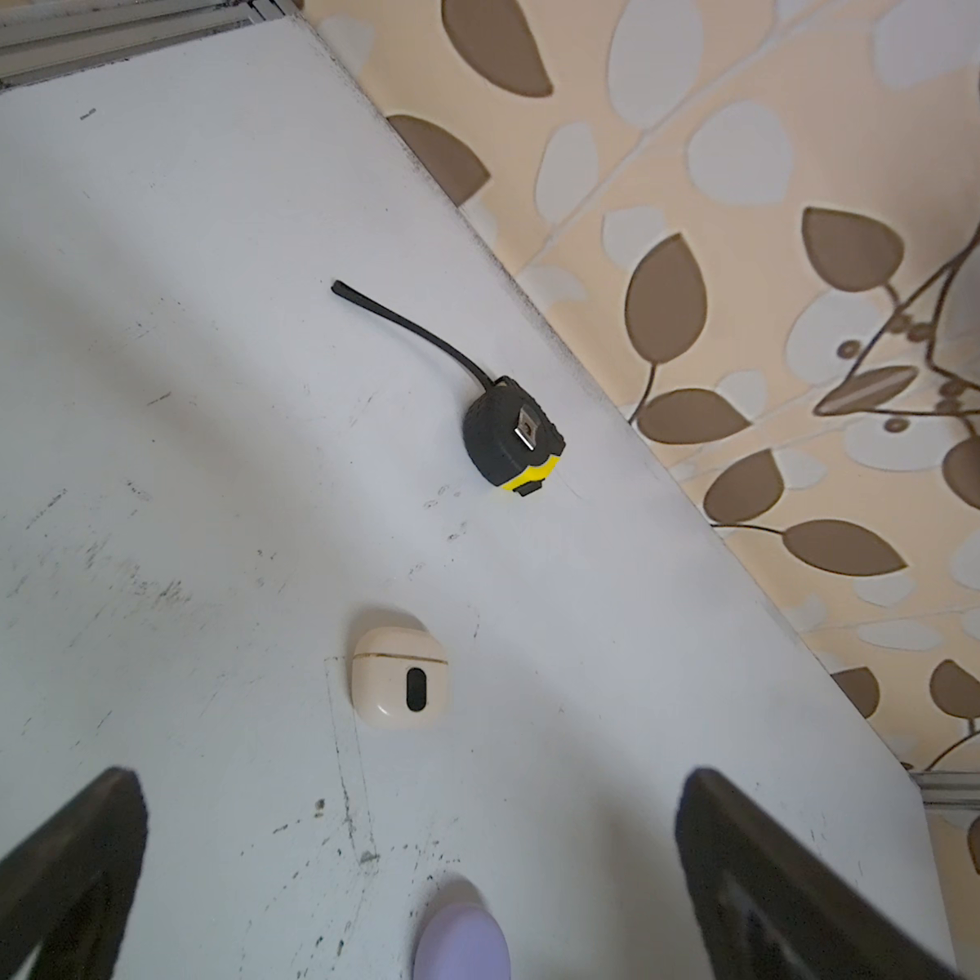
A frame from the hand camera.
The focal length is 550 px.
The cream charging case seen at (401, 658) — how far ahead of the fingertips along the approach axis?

approx. 14 cm

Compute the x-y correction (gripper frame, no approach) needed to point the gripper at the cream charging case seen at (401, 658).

left by 1 cm, then down by 10 cm

